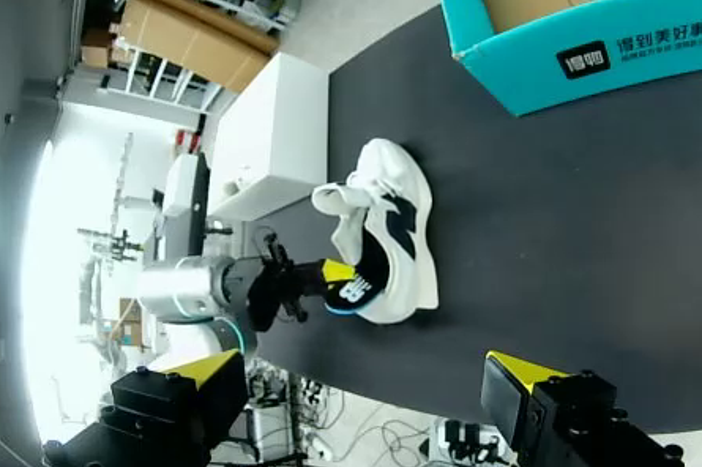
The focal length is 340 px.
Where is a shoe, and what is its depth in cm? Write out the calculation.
Position in the image: (384, 202)
Endpoints: (332, 238), (426, 225)
Size in the image = sqrt((426 - 332)^2 + (238 - 225)^2) = 95 px
Real size: about 13.6 cm
Depth = focal length * real size / size in the image = 340 * 13.6 / 95 = 48.7 cm
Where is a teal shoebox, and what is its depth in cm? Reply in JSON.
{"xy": [590, 49], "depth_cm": 24.0}
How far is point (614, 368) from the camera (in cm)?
27.6
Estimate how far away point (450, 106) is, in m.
0.481
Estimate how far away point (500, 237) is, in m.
0.406
